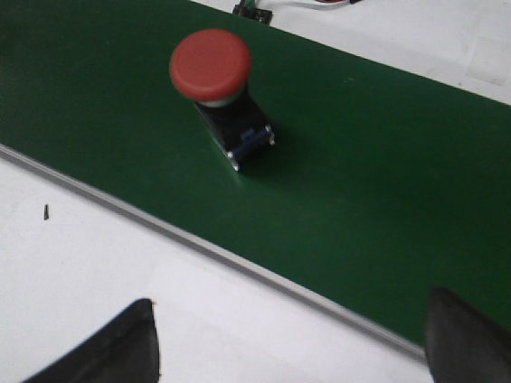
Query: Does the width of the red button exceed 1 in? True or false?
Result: True.
